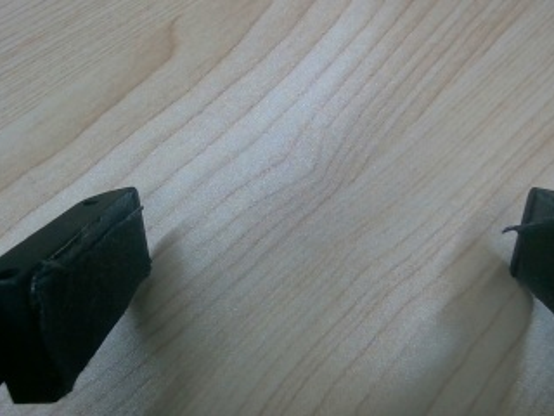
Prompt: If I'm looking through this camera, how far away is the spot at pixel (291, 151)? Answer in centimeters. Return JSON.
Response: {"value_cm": 11.3}

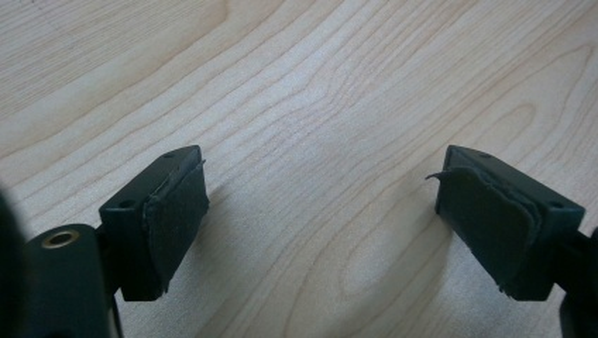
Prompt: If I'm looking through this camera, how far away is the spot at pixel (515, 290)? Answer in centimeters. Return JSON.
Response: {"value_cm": 6.1}

